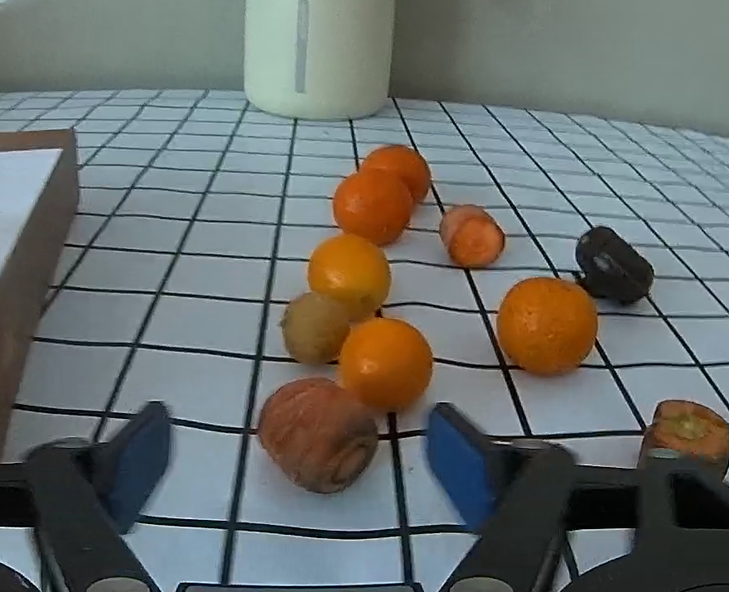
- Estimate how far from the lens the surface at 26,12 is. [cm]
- That's 56.5 cm.
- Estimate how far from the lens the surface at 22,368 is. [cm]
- That's 20.2 cm.
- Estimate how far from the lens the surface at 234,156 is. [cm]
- That's 42.5 cm.
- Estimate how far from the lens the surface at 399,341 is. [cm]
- That's 20.0 cm.
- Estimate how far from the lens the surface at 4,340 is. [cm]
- That's 17.8 cm.
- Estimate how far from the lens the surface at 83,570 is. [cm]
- That's 6.2 cm.
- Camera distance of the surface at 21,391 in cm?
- About 19.4 cm from the camera.
